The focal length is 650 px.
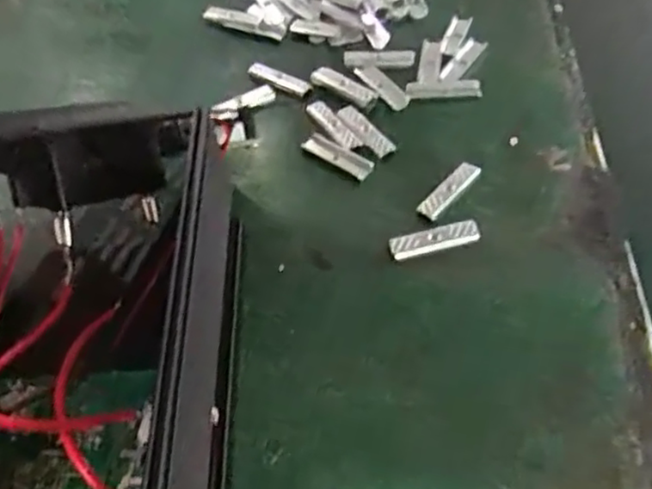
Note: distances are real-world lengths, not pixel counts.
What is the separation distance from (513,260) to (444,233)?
0.025 meters

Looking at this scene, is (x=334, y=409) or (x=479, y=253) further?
(x=479, y=253)

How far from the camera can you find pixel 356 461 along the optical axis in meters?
0.184

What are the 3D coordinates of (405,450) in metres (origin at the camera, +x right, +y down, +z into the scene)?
(0.023, 0.058, 0.185)

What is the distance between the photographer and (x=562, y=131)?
25.1 cm

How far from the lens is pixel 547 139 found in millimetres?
249

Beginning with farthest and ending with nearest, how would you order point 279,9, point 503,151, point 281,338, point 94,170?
point 279,9 > point 503,151 > point 281,338 > point 94,170

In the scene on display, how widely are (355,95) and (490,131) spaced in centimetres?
5.7

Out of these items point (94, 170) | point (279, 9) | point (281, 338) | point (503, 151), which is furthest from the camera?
point (279, 9)

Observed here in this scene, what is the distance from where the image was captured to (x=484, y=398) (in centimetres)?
19.1

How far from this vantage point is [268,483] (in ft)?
0.589

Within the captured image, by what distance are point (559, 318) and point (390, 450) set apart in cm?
6.8

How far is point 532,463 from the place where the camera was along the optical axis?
17.9 centimetres

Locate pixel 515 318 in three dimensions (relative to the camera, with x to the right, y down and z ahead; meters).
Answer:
(0.060, 0.023, 0.205)

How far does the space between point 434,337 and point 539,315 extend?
0.034m

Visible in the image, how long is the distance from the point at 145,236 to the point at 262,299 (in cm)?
5.4

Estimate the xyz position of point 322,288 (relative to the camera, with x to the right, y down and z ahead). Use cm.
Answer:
(-0.1, 1.5, 21.8)

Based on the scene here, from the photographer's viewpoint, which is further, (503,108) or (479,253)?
(503,108)

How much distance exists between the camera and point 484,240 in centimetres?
22.2

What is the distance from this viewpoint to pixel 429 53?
0.282 m

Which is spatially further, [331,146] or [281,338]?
[331,146]

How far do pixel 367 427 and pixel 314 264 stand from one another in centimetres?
5.9

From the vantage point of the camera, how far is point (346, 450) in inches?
7.32
